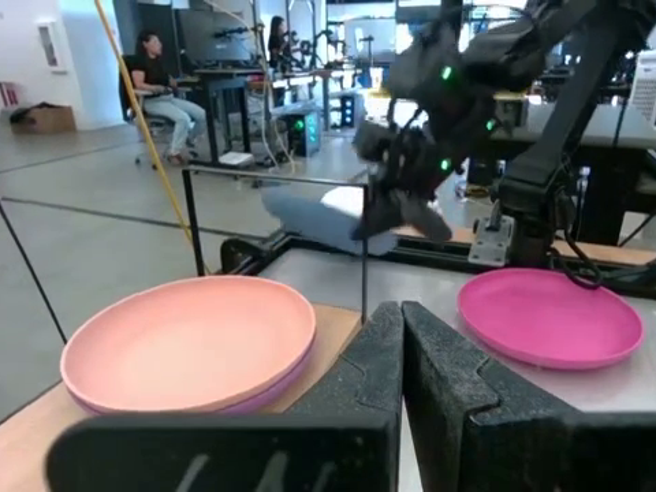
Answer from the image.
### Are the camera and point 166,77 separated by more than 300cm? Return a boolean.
true

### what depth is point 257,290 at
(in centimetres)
46.3cm

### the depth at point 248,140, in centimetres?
431.9cm

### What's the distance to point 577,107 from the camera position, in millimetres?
527mm

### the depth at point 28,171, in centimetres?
425.7cm

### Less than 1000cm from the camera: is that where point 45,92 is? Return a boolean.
true

